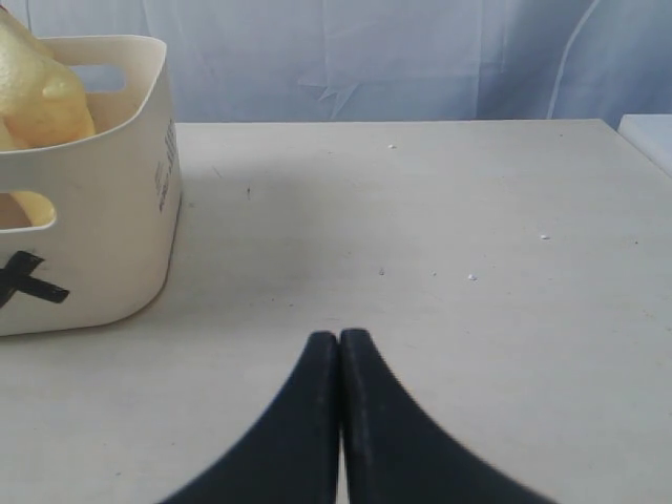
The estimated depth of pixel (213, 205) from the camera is 51.2 cm.
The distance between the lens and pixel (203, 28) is 72.4 cm.
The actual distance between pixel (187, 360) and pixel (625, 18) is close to 73.8 cm.
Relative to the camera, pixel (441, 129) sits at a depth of 66.4 cm.
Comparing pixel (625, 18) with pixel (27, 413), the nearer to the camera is pixel (27, 413).
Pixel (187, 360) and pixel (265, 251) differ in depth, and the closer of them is pixel (187, 360).
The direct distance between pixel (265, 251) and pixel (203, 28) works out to 42.4 cm.
